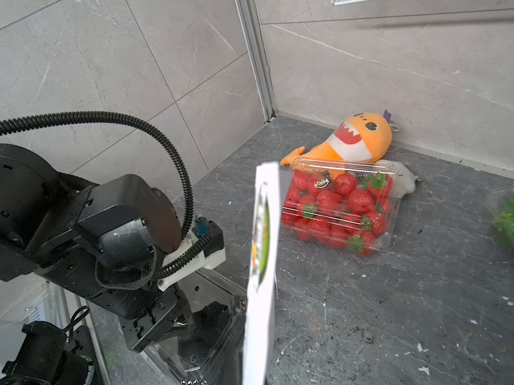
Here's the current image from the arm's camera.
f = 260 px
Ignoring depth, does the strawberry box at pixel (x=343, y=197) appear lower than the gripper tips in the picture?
No.
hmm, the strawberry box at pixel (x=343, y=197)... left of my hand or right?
My answer: right.
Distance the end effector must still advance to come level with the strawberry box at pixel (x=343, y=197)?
I'd say 36.0 cm.
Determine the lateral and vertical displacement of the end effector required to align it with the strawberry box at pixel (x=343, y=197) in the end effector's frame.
Move the gripper 16.8 cm to the right and 9.3 cm down.
